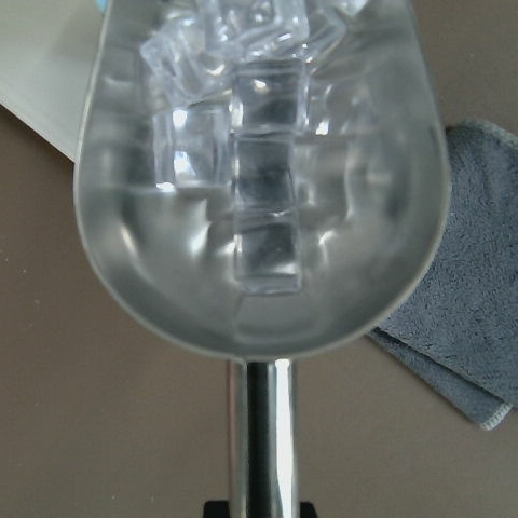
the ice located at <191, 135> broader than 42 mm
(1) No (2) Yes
1
